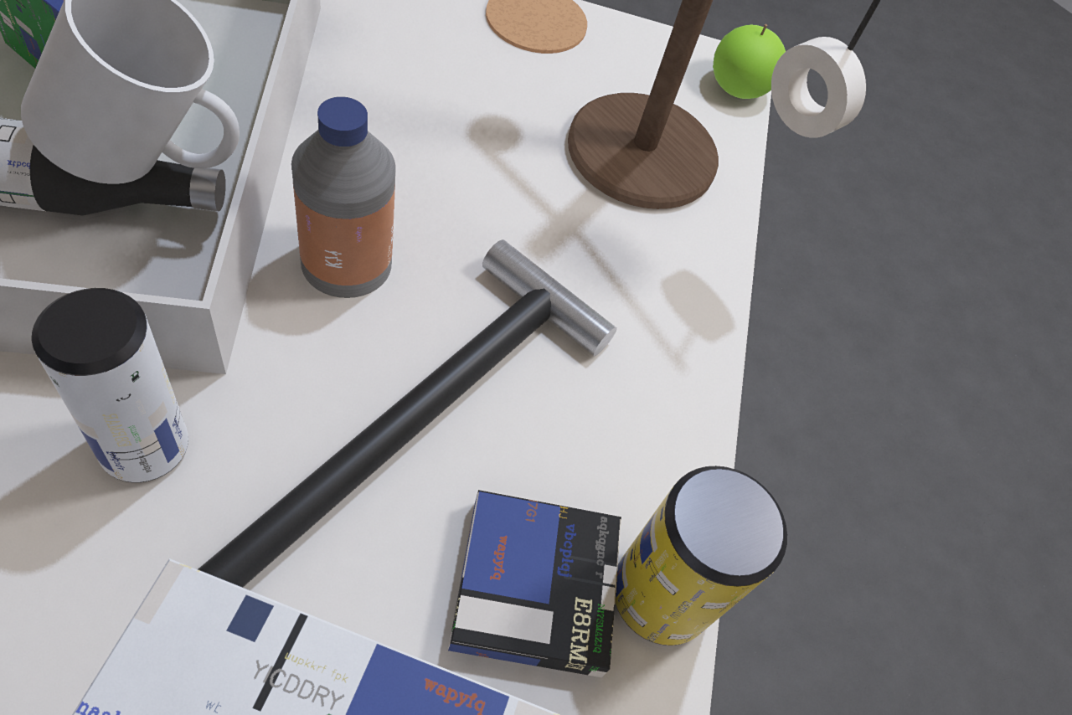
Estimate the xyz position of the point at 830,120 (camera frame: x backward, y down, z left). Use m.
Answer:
(-0.564, -0.155, -0.193)

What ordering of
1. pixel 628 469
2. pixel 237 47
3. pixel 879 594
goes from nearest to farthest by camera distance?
pixel 628 469, pixel 237 47, pixel 879 594

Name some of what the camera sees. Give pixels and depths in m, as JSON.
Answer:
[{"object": "mug", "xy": [112, 106], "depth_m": 0.511}, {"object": "can", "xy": [699, 554], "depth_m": 0.430}]

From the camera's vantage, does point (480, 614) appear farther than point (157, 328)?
No

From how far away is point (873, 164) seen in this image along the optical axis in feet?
6.15

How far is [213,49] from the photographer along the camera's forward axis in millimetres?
739

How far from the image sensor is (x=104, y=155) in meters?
0.55

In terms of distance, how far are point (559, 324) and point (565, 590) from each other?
0.20m

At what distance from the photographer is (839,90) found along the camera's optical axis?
54.8 centimetres

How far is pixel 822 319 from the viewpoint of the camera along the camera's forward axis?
1607mm

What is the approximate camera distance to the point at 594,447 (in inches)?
23.35

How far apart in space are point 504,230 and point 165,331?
0.883 ft

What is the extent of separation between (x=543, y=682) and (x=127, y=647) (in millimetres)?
281

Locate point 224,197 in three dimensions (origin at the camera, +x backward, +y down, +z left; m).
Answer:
(-0.631, -0.118, 0.229)

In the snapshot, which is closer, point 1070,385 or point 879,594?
point 879,594

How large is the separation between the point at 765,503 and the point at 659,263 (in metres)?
0.29

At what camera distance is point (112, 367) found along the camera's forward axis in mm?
423

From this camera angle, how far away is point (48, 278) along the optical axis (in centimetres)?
59.0
